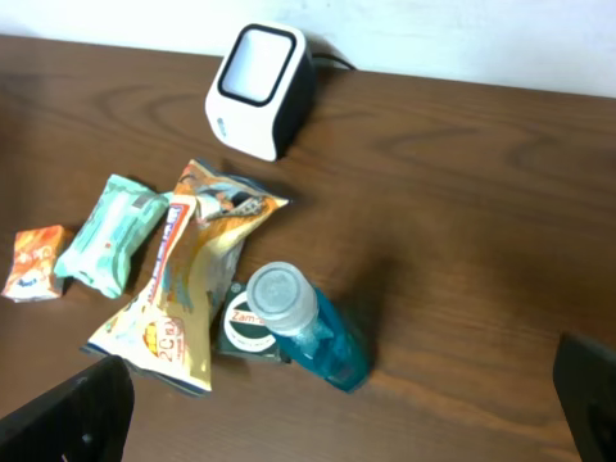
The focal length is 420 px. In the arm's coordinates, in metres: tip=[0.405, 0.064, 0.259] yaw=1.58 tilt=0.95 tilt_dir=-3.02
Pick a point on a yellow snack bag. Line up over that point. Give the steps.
Yellow snack bag: at (155, 333)
Where the gripper would land: (383, 440)
Error right in the picture ≈ -0.163 m
Error up in the picture ≈ 0.070 m
Picture right, in the arm's axes = (cos(yaw), sin(yaw)) = (cos(1.58), sin(1.58)) = (-0.009, 1.000)
Picture up, in the arm's axes = (-sin(yaw), cos(yaw)) = (-1.000, -0.009)
Move = error right × picture right + error up × picture up = -0.163 × (-0.009, 1.000) + 0.070 × (-1.000, -0.009) = (-0.069, -0.164) m
Target = tip + move = (0.405, 0.064) + (-0.069, -0.164) = (0.336, -0.100) m
Length of the move = √((-0.069)² + (-0.164)²) = 0.178 m
Already lined up (within 0.02 m)? 0.178 ≥ 0.02, so no
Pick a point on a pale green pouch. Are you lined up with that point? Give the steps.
Pale green pouch: at (95, 261)
Where the gripper would land: (383, 440)
Error right in the picture ≈ -0.268 m
Error up in the picture ≈ 0.153 m
Picture right, in the arm's axes = (cos(yaw), sin(yaw)) = (cos(1.58), sin(1.58)) = (-0.009, 1.000)
Picture up, in the arm's axes = (-sin(yaw), cos(yaw)) = (-1.000, -0.009)
Move = error right × picture right + error up × picture up = -0.268 × (-0.009, 1.000) + 0.153 × (-1.000, -0.009) = (-0.151, -0.269) m
Target = tip + move = (0.405, 0.064) + (-0.151, -0.269) = (0.254, -0.205) m
Length of the move = √((-0.151)² + (-0.269)²) = 0.308 m
Lined up (within 0.02 m)? 0.308 ≥ 0.02, so no
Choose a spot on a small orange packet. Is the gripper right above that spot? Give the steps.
Small orange packet: at (32, 284)
Where the gripper would land: (383, 440)
Error right in the picture ≈ -0.337 m
Error up in the picture ≈ 0.136 m
Picture right, in the arm's axes = (cos(yaw), sin(yaw)) = (cos(1.58), sin(1.58)) = (-0.009, 1.000)
Picture up, in the arm's axes = (-sin(yaw), cos(yaw)) = (-1.000, -0.009)
Move = error right × picture right + error up × picture up = -0.337 × (-0.009, 1.000) + 0.136 × (-1.000, -0.009) = (-0.133, -0.338) m
Target = tip + move = (0.405, 0.064) + (-0.133, -0.338) = (0.272, -0.274) m
Length of the move = √((-0.133)² + (-0.338)²) = 0.363 m
Lined up (within 0.02 m)? 0.363 ≥ 0.02, so no
